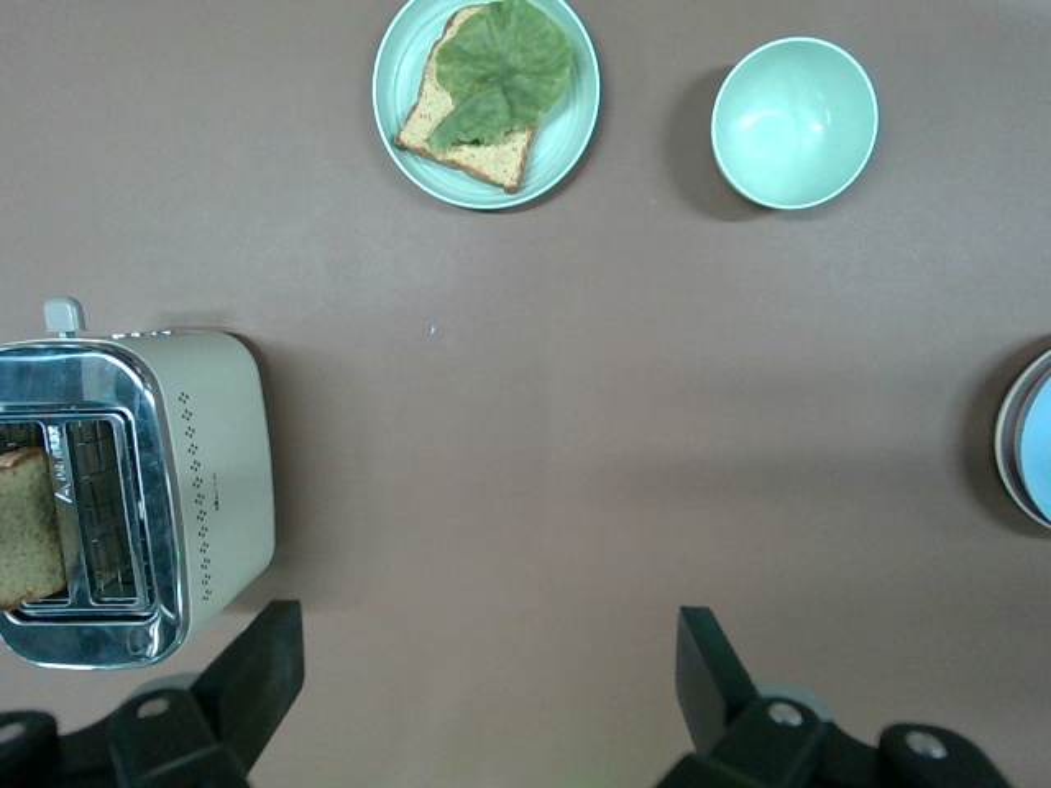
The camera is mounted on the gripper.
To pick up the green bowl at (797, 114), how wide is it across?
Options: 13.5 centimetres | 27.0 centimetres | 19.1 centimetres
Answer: 13.5 centimetres
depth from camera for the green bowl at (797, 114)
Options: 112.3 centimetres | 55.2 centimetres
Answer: 55.2 centimetres
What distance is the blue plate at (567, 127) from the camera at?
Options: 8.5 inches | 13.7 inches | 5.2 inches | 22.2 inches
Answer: 22.2 inches
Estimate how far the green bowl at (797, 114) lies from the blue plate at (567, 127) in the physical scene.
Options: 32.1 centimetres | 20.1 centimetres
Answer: 20.1 centimetres
